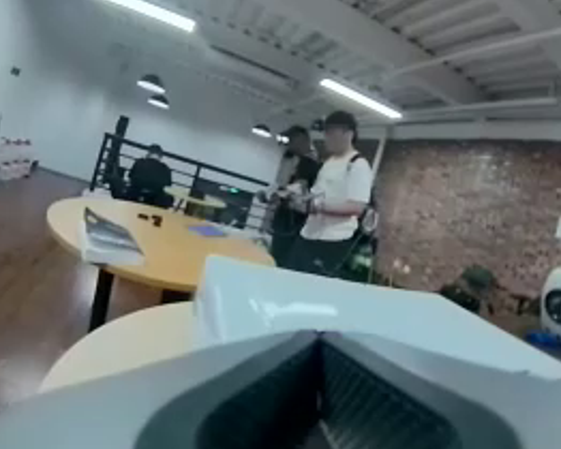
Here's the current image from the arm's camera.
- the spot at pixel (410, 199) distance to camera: 4.45 m
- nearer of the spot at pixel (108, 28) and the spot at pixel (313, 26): The spot at pixel (313, 26)
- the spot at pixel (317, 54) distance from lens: 4.00 m
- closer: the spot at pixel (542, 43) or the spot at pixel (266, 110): The spot at pixel (542, 43)
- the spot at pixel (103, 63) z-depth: 4.11 m
